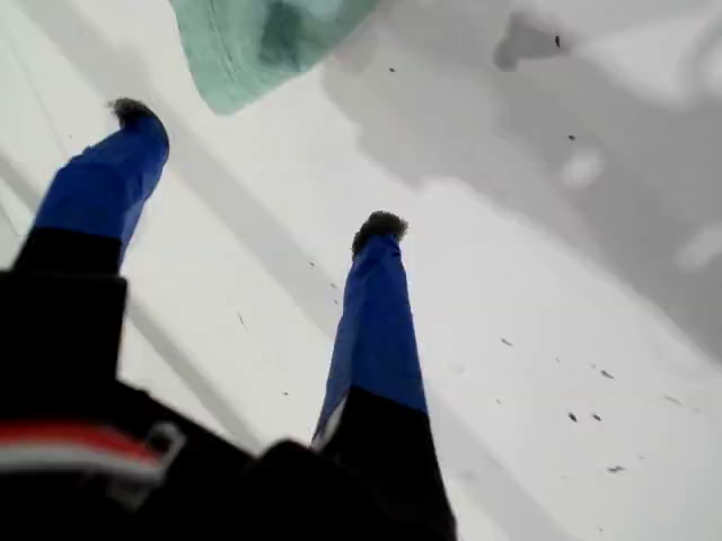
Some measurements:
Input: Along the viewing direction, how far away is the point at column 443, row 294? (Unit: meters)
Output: 0.218 meters
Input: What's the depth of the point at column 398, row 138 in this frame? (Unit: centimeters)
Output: 19.4 centimeters
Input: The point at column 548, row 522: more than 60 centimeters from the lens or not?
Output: no
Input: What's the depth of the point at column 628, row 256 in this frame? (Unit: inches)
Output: 6.6 inches
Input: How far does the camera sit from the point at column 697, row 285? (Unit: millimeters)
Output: 158 millimeters
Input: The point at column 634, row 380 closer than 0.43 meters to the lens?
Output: yes
